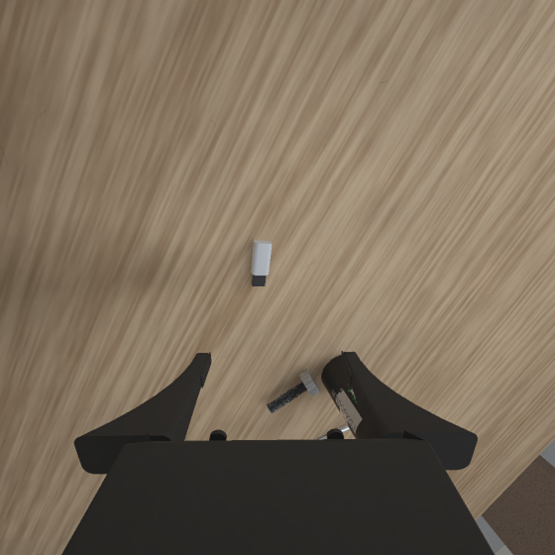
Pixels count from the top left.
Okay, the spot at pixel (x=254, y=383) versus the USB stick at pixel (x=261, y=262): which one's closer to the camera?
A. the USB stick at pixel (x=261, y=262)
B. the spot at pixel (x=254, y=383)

A. the USB stick at pixel (x=261, y=262)

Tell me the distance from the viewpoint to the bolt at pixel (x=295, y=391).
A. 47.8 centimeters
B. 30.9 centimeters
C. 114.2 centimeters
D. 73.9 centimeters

B. 30.9 centimeters

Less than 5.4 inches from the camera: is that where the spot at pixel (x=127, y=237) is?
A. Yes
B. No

B. No

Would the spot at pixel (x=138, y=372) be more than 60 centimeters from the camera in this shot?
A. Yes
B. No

B. No

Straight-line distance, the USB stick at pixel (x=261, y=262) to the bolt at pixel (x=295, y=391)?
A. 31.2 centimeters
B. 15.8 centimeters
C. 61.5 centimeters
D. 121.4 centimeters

B. 15.8 centimeters

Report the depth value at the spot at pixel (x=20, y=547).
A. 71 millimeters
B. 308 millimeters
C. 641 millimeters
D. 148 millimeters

B. 308 millimeters

